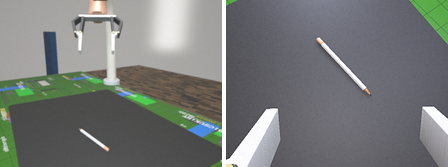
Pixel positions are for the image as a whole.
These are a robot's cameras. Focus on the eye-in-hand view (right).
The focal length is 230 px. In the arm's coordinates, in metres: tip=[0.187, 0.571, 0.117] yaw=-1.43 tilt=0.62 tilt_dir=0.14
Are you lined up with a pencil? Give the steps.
Pencil: pixel (343, 66)
Where the gripper would land if it went straight down: (341, 145)
Error right in the image ≈ 0.007 m
Error up in the image ≈ 0.122 m
Image right, in the arm's axes = (cos(yaw), sin(yaw)) = (cos(-1.43), sin(-1.43)) = (0.140, -0.990)
Image up, in the arm's axes = (-sin(yaw), cos(yaw)) = (0.990, 0.140)
Move = error right × image right + error up × image up = 0.007 × (0.140, -0.990) + 0.122 × (0.990, 0.140) = (0.122, 0.010) m
New position = tip + move = (0.187, 0.571) + (0.122, 0.010) = (0.309, 0.581) m
Distance to move = √(0.122² + 0.010²) = 0.122 m
Lined up (within 0.02 m)? 0.122 ≥ 0.02, so no
